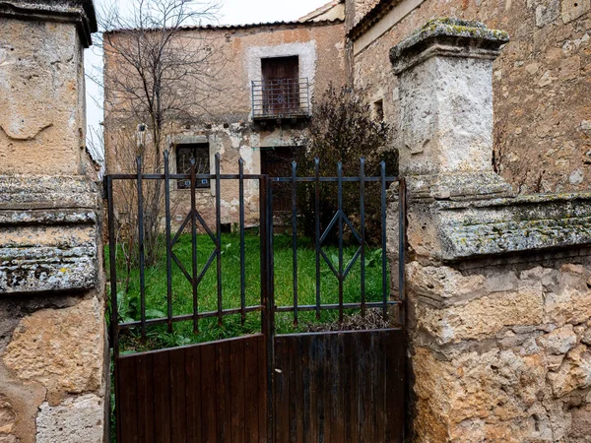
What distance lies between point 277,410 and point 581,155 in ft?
15.3

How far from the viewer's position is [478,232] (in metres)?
2.35

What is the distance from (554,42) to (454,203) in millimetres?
4414

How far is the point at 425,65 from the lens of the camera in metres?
2.47

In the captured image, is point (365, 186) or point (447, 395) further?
point (365, 186)

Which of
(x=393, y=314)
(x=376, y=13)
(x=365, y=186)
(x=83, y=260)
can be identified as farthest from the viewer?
(x=376, y=13)

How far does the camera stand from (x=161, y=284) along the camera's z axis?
5188 mm

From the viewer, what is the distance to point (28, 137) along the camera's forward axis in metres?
1.88

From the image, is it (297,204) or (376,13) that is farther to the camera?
(376,13)

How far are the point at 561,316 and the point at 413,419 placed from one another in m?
1.03

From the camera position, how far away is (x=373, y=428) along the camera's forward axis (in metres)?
2.62

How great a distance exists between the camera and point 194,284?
7.41 feet

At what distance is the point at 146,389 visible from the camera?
2.26 meters

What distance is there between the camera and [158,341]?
3484 millimetres

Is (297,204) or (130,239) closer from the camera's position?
(130,239)

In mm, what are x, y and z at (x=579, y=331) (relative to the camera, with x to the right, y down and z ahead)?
(1656, 640, 2658)

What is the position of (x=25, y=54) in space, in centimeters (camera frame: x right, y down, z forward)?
(-110, -68, 186)

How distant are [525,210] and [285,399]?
1.69 metres

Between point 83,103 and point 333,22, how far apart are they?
38.7 ft

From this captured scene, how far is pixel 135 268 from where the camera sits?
6141 mm

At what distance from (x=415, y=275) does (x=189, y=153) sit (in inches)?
447

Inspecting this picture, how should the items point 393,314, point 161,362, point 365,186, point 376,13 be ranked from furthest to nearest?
point 376,13
point 365,186
point 393,314
point 161,362

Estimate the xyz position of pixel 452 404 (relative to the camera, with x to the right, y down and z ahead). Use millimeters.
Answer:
(806, 938, 2342)
